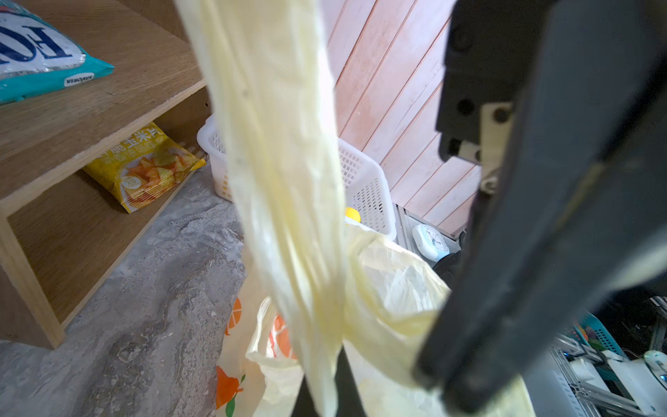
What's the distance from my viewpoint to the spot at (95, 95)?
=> 7.4 inches, roughly.
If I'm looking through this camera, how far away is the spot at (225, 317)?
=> It's 11.6 inches away.
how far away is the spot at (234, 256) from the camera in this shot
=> Around 13.9 inches.
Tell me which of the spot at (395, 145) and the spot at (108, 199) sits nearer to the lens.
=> The closer one is the spot at (108, 199).
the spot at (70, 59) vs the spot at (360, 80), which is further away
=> The spot at (360, 80) is deeper.
